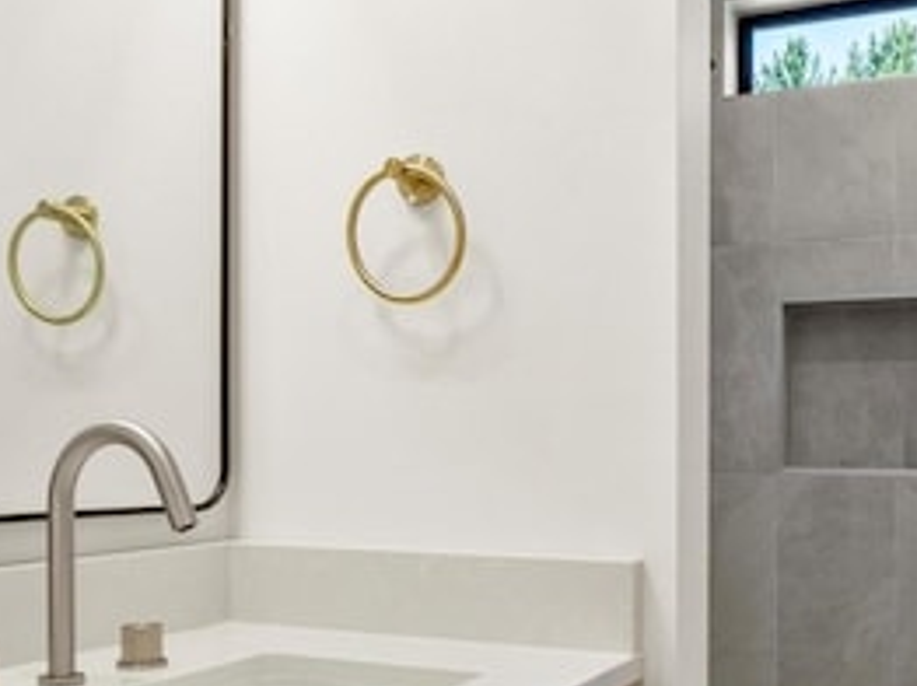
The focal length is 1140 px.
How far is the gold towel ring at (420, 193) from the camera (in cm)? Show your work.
Opposite edges: (405, 155), (405, 308)
Real span ≈ 19.2 cm
Span in pixels = 308 − 155 = 153 px
Depth = focal length × real span / span in pixels = 1140 × 19.2 / 153 = 143.1 cm
